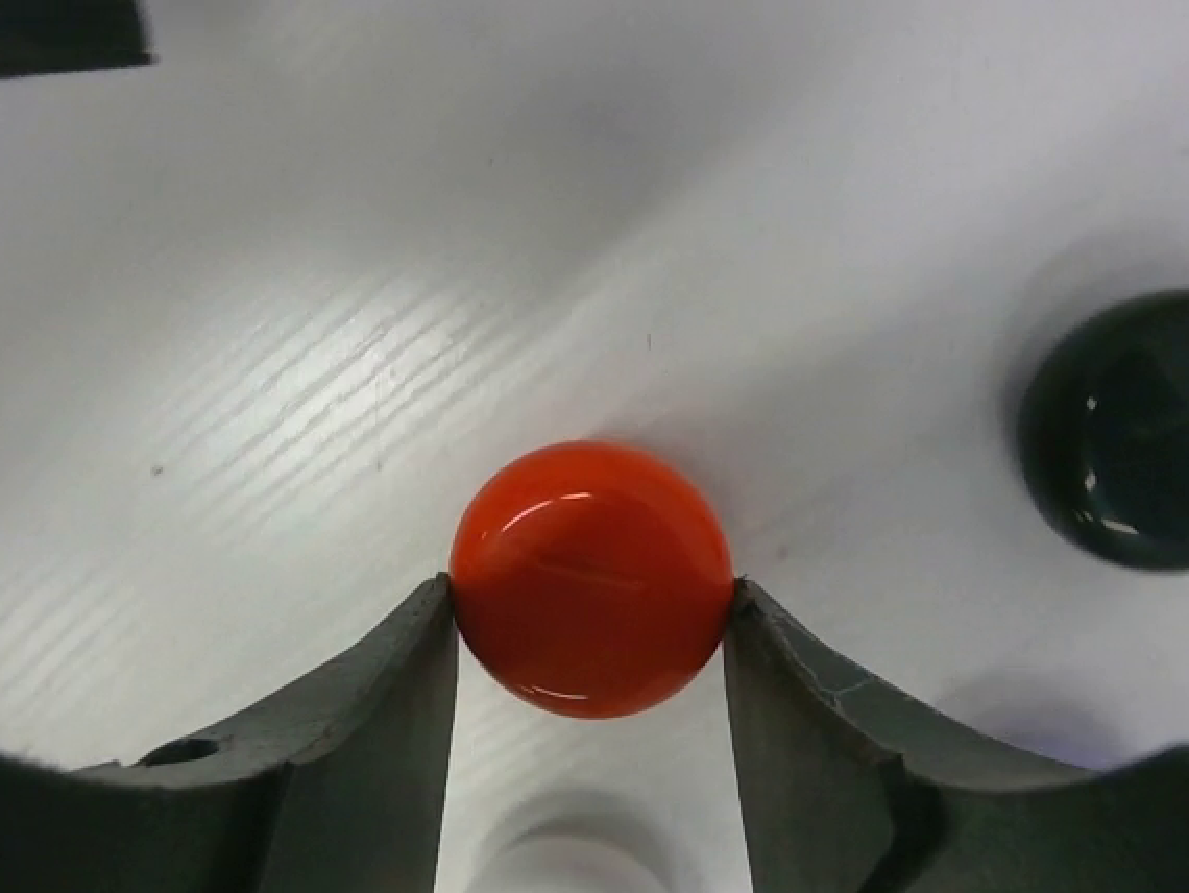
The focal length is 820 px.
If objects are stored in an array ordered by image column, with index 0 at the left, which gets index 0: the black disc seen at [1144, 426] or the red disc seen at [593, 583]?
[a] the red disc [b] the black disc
[a] the red disc
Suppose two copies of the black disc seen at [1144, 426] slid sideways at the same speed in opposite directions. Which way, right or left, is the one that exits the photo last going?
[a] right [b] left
[b] left
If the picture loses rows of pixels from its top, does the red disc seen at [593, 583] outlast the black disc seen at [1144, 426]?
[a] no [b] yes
[b] yes
